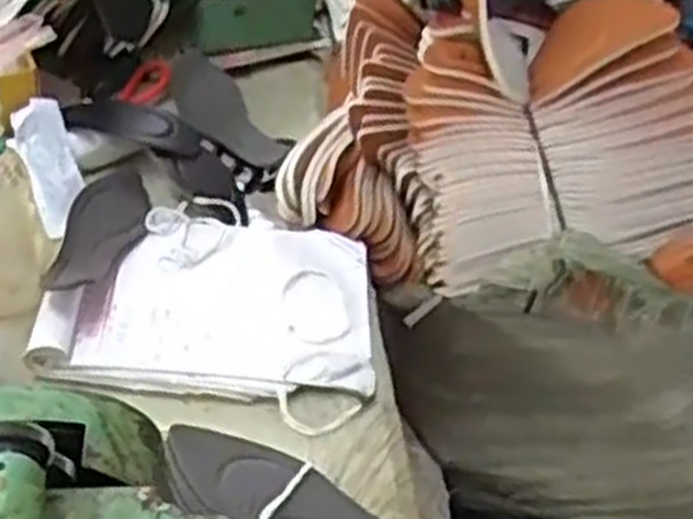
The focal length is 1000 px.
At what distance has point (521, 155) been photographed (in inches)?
36.49

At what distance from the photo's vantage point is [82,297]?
88.1cm

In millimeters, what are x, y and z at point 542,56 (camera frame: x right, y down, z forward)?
(161, -169, 875)

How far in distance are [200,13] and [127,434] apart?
0.787m

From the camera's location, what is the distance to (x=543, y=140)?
0.908 meters

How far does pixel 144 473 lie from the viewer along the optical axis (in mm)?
557

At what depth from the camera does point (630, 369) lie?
1.096 m

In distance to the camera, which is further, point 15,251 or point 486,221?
point 486,221

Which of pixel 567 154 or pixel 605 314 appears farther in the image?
pixel 605 314

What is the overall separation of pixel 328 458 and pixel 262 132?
0.470 m

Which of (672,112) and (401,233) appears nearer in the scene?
(672,112)

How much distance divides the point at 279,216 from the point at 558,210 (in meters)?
0.289

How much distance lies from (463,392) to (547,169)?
1.163ft

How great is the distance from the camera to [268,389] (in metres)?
0.871

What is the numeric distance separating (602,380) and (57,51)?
72.7 centimetres

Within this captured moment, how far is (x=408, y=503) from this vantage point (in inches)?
32.00

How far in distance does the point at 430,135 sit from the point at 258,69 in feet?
1.145

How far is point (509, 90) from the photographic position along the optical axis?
90.4cm

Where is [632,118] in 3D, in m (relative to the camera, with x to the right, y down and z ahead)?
(0.237, -0.117, 0.886)

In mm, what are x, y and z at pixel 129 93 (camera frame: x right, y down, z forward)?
(-274, -209, 1244)

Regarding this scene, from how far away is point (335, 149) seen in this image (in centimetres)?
101.7
